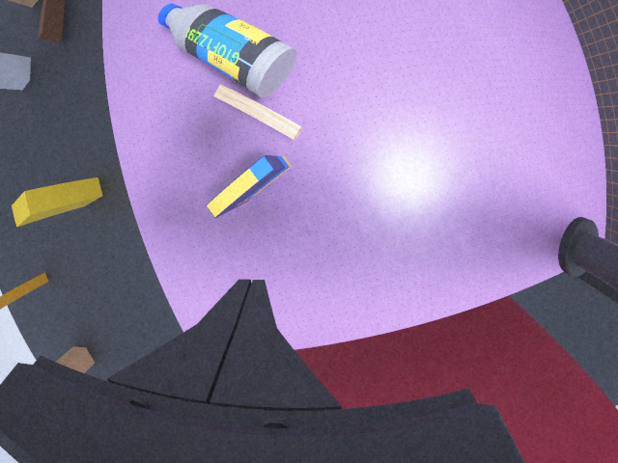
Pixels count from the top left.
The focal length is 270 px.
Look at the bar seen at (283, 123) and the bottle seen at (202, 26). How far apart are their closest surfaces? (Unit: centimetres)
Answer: About 0.8 cm
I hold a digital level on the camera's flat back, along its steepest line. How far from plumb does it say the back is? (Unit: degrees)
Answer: About 74°
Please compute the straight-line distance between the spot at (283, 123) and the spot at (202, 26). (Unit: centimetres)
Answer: About 13.3 cm
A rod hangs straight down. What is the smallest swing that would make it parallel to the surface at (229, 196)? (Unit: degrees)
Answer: About 89°
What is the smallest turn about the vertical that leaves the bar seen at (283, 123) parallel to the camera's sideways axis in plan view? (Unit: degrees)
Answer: About 31°
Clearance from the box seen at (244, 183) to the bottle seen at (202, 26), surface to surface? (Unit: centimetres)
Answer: About 6.2 cm
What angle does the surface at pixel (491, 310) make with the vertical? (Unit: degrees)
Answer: About 0°
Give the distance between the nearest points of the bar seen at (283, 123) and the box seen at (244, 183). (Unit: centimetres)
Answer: About 2.0 cm
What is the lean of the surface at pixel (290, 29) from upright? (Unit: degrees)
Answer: About 90°
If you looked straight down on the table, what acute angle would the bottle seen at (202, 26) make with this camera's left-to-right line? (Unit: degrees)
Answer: About 37°
